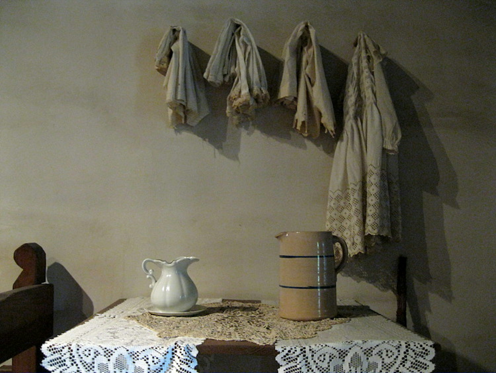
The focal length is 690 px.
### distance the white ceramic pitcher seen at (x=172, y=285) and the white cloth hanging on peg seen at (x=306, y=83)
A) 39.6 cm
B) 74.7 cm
B) 74.7 cm

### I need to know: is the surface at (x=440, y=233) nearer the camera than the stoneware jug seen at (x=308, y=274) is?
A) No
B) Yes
A) No

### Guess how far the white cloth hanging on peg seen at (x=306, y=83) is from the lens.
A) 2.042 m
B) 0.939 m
A) 2.042 m

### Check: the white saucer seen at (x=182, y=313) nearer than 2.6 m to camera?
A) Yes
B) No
A) Yes

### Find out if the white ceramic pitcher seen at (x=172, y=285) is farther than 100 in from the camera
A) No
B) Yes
A) No

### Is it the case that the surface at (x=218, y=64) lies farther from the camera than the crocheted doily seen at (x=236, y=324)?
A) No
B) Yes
B) Yes

